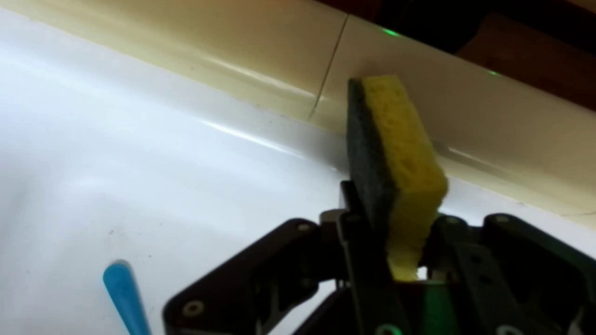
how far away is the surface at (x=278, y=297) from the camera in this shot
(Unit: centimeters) 10.9 cm.
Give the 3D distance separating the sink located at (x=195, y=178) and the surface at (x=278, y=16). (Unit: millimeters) Around 192 mm, point to point.
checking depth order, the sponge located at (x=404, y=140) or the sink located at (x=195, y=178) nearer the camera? It's the sponge.
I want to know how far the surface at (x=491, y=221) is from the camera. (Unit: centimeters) Maybe 12.2 cm.
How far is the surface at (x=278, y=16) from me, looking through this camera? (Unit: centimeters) 16.6 cm from the camera.
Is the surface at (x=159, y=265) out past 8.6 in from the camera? yes
